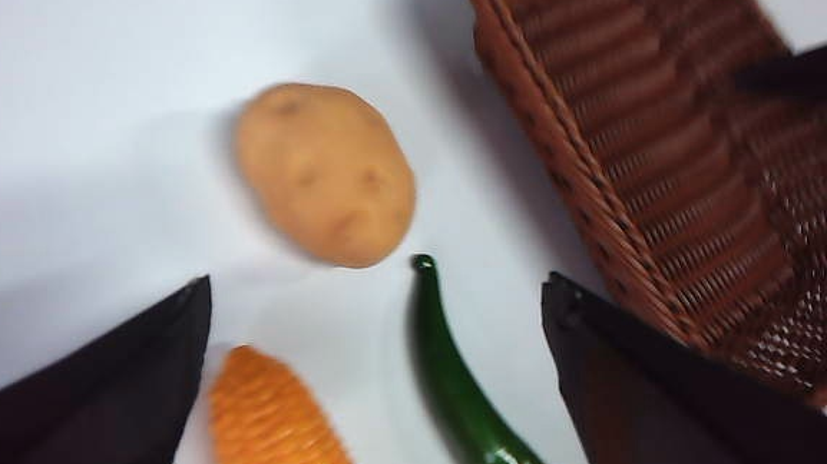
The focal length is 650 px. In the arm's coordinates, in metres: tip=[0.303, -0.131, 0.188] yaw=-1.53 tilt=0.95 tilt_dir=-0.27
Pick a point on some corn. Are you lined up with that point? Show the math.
Corn: at (283, 436)
Spot straight below the gripper: (247, 403)
Offset right in the image ≈ 0.013 m
Offset up in the image ≈ -0.011 m
Image right, in the arm's axes = (cos(yaw), sin(yaw)) = (cos(-1.53), sin(-1.53)) = (0.041, -0.999)
Image up, in the arm's axes = (-sin(yaw), cos(yaw)) = (0.999, 0.041)
Move = offset right · image right + offset up · image up = 0.013 · (0.041, -0.999) + (-0.011) · (0.999, 0.041) = (-0.010, -0.013) m
Goal = tip + move = (0.303, -0.131) + (-0.010, -0.013) = (0.293, -0.144) m
Distance to move = √((-0.010)² + (-0.013)²) = 0.016 m
Lined up (within 0.02 m)? 0.016 < 0.02, so yes
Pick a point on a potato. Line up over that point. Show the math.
Potato: at (326, 172)
Spot straight below the gripper: (247, 403)
Offset right in the image ≈ 0.018 m
Offset up in the image ≈ 0.085 m
Image right, in the arm's axes = (cos(yaw), sin(yaw)) = (cos(-1.53), sin(-1.53)) = (0.041, -0.999)
Image up, in the arm's axes = (-sin(yaw), cos(yaw)) = (0.999, 0.041)
Move = offset right · image right + offset up · image up = 0.018 · (0.041, -0.999) + 0.085 · (0.999, 0.041) = (0.086, -0.014) m
Goal = tip + move = (0.303, -0.131) + (0.086, -0.014) = (0.389, -0.145) m
Distance to move = √(0.086² + (-0.014)²) = 0.087 m
Already lined up (within 0.02 m)? 0.087 ≥ 0.02, so no
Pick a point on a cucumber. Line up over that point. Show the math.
Cucumber: at (469, 408)
Spot straight below the gripper: (247, 403)
Offset right in the image ≈ 0.102 m
Offset up in the image ≈ 0.008 m
Image right, in the arm's axes = (cos(yaw), sin(yaw)) = (cos(-1.53), sin(-1.53)) = (0.041, -0.999)
Image up, in the arm's axes = (-sin(yaw), cos(yaw)) = (0.999, 0.041)
Move = offset right · image right + offset up · image up = 0.102 · (0.041, -0.999) + 0.008 · (0.999, 0.041) = (0.012, -0.102) m
Goal = tip + move = (0.303, -0.131) + (0.012, -0.102) = (0.315, -0.233) m
Distance to move = √(0.012² + (-0.102)²) = 0.103 m
Already lined up (within 0.02 m)? 0.103 ≥ 0.02, so no
